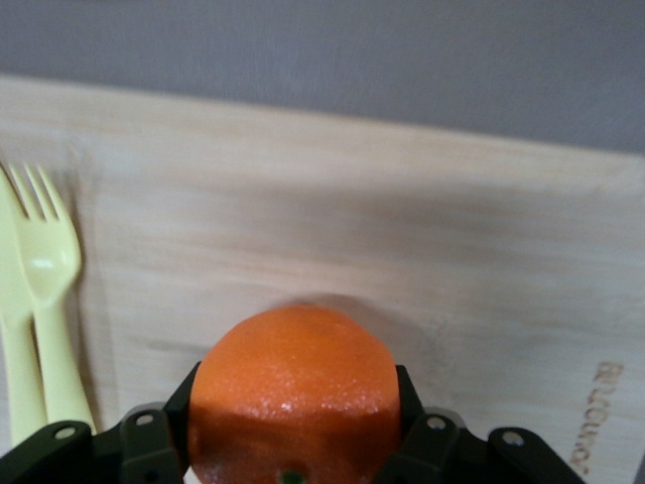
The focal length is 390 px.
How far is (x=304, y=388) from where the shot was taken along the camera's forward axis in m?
0.11

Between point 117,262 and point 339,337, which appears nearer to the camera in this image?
point 339,337

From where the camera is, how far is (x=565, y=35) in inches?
5.86

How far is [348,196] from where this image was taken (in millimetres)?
157

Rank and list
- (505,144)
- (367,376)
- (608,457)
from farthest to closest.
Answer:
(608,457), (505,144), (367,376)

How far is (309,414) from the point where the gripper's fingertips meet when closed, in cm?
5.5

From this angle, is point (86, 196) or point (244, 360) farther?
point (86, 196)

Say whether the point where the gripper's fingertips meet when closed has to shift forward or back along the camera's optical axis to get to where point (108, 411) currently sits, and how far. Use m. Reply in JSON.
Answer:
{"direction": "forward", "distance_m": 0.023}

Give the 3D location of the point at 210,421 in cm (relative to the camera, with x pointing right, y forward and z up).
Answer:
(-3.4, 11.5, -5.2)

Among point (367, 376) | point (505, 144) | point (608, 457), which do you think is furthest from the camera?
point (608, 457)

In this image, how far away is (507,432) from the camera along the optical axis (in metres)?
0.10

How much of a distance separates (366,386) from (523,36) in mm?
143

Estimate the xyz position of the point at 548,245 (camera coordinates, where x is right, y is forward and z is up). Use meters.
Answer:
(0.090, 0.156, 0.000)

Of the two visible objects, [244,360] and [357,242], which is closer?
[244,360]

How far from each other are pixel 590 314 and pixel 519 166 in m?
0.07

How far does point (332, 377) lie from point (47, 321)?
135 mm

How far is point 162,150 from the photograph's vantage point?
15.7cm

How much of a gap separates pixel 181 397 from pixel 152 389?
0.218 feet

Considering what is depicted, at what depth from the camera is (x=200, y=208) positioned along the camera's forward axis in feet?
0.53

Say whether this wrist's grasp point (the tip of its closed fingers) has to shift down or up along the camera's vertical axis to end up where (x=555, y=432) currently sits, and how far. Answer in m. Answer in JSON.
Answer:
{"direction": "down", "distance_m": 0.022}

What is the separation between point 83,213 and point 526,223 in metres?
0.18

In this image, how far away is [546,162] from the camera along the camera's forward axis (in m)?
0.15

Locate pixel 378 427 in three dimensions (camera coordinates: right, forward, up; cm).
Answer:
(1.6, 11.4, -5.3)

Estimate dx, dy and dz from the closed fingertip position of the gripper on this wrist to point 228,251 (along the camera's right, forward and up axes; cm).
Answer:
(-3.1, 0.0, 6.0)

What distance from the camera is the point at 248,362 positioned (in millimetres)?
119

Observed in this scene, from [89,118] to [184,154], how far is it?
4.1cm

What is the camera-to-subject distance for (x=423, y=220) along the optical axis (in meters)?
0.16
